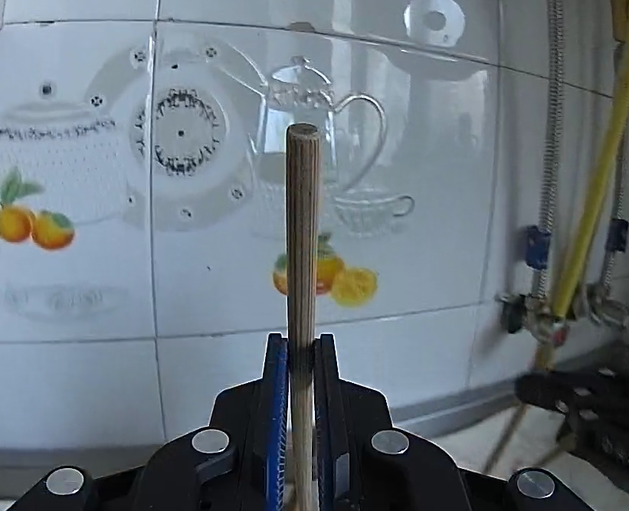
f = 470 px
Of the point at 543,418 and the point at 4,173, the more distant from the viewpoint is the point at 543,418.
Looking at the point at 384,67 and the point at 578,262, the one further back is the point at 578,262.
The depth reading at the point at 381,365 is 460 mm.
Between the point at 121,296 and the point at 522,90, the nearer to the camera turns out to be the point at 121,296.
